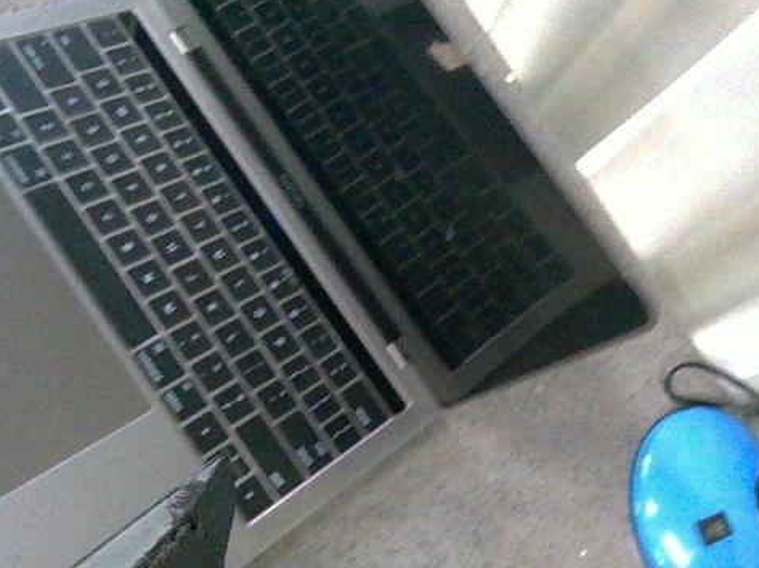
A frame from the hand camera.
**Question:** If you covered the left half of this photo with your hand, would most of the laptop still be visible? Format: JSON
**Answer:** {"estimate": "no"}

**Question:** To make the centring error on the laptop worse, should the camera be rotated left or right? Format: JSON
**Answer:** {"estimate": "right"}

